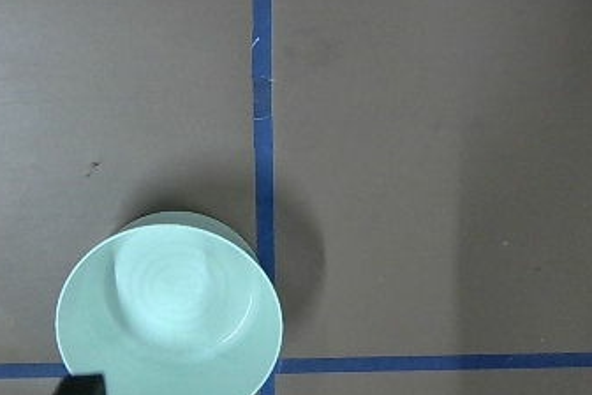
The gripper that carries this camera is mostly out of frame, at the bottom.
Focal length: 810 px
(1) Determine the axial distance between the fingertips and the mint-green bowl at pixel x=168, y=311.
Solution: ~30.6 cm.
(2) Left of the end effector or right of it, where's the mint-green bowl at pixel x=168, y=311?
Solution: Left.
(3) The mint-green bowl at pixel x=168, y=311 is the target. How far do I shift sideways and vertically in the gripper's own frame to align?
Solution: Left: 8.5 cm, down: 9.8 cm.
